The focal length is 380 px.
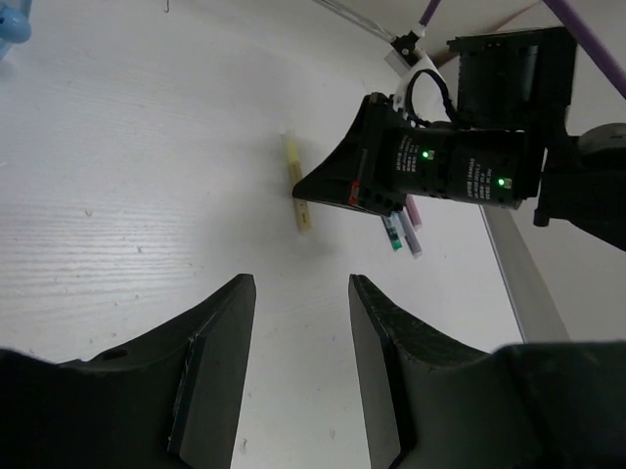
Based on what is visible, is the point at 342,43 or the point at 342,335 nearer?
the point at 342,335

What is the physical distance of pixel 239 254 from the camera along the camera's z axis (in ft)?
1.092

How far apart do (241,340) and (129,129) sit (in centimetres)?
24.8

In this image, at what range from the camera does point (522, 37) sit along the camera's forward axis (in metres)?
0.235

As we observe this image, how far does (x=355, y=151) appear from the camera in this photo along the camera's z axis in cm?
34.1

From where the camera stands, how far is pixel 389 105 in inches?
12.36

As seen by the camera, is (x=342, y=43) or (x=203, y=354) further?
(x=342, y=43)

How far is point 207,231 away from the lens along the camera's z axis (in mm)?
320

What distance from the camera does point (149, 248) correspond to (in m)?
0.283

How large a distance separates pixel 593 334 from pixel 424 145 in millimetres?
586

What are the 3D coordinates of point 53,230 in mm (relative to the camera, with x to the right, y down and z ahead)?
(-170, -6, 246)

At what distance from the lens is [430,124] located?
0.326m

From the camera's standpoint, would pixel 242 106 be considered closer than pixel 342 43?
Yes

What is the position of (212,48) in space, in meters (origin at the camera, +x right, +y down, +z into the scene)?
(-0.105, -0.195, 0.386)

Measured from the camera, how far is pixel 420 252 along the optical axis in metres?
0.513

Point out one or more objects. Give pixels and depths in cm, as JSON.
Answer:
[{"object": "pink pen", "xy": [414, 212], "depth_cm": 53.5}]

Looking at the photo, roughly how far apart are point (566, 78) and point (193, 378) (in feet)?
0.895

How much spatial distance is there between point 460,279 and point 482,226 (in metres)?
0.172
